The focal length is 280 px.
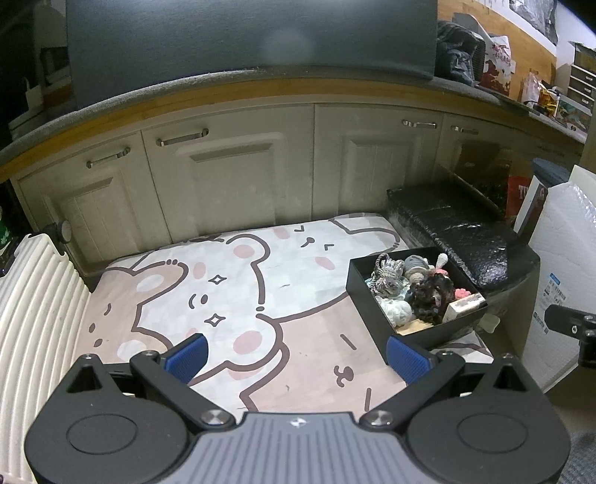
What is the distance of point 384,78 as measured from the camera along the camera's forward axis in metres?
0.442

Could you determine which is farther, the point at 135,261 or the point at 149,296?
the point at 135,261

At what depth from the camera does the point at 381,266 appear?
480 mm

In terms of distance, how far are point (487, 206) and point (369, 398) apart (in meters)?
0.548

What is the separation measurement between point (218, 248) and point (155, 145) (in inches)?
10.55

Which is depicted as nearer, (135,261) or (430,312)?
(430,312)

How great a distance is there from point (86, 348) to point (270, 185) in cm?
52.5

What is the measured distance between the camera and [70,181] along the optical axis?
1.409 ft

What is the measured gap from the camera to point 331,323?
45.4cm

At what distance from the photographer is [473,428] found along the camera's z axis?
0.160 ft

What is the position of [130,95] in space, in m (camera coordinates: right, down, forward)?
(-0.290, -0.309, 0.347)

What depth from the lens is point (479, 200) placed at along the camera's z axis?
0.568 metres

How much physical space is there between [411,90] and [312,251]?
0.431 m

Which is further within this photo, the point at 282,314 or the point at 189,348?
the point at 282,314

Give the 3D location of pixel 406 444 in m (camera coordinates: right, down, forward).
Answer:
(0.025, 0.039, 0.050)

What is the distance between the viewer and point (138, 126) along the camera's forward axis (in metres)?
0.412

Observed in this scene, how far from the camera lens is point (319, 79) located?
0.427 m

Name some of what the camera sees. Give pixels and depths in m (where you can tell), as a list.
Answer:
- mat [231,298]: 0.500 m
- big dark panel [250,48]: 0.354 m
- ribbed white panel [34,309]
